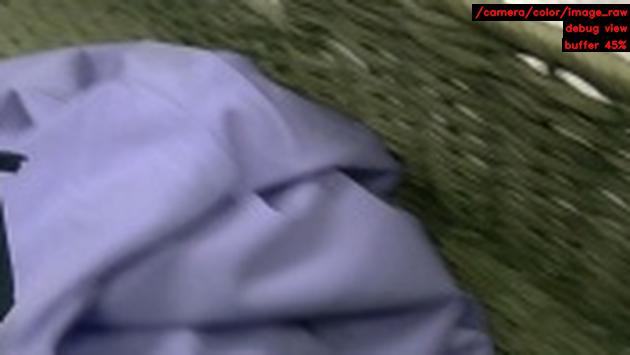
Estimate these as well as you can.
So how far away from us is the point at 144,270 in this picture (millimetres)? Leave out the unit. 181
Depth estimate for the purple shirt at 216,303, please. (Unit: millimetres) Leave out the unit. 186
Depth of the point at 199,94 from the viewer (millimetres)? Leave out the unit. 205
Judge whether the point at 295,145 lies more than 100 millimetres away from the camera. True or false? true
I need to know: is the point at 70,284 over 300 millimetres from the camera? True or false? false
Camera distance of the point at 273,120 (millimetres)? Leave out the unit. 209
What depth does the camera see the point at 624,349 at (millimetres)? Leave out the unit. 234
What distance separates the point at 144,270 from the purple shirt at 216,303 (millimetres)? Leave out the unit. 19
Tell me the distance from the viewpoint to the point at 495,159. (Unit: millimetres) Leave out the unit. 216
